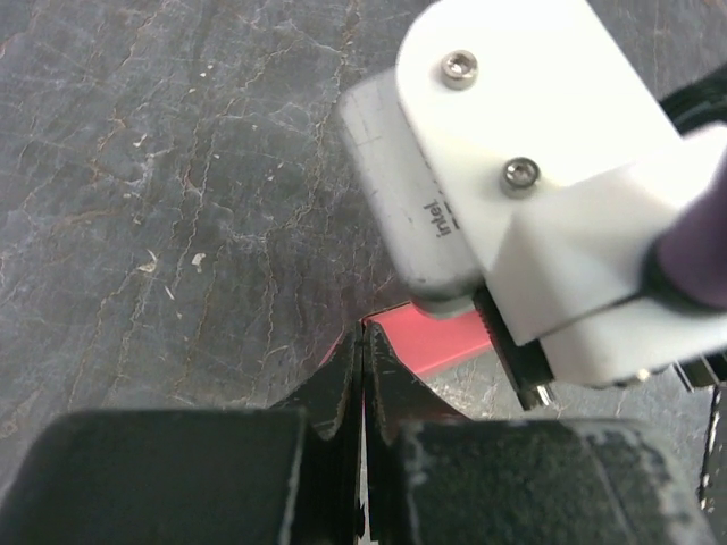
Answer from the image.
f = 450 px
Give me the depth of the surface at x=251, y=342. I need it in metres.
Roughly 0.238 m.
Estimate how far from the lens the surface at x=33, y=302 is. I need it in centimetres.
Looks like 21.4 cm.
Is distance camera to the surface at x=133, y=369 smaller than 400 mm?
yep
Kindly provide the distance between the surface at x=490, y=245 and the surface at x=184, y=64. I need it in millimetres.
~274 mm
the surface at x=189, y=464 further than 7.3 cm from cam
nope
